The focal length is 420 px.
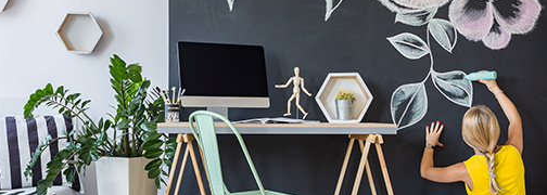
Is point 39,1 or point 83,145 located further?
point 39,1

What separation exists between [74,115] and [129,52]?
24.4 inches

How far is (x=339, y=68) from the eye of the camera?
2557 mm

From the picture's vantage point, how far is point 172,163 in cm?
237

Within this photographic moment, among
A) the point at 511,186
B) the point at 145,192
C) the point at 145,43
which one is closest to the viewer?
the point at 511,186

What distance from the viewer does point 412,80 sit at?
257 centimetres

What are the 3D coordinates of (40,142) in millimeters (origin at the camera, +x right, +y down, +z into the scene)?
(-1445, 279, 2538)

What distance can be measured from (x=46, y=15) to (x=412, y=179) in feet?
8.78

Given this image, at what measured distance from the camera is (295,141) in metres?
2.56

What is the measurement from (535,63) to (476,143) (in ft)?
2.90

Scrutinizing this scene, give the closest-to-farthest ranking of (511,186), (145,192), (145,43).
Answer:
(511,186) → (145,192) → (145,43)

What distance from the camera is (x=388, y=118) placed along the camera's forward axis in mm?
2559

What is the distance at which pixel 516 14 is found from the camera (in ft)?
8.43

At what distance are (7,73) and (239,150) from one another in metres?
1.80

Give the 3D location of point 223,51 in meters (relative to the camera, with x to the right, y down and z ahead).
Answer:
(-0.29, -0.26, 2.37)

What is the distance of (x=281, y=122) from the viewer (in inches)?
85.8

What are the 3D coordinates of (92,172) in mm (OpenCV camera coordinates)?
(-1270, 529, 2890)

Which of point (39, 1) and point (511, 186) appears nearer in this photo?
point (511, 186)

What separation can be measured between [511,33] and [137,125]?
2.23 metres

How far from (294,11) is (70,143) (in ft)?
4.97

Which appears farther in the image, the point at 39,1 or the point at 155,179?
the point at 39,1

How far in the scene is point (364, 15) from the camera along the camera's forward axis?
8.45ft

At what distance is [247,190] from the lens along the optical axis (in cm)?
253
